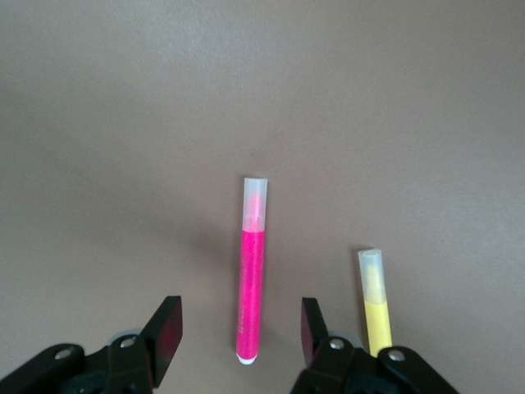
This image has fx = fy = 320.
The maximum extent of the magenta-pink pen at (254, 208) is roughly 13.0 centimeters.
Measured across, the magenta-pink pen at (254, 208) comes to 1.4 centimeters.
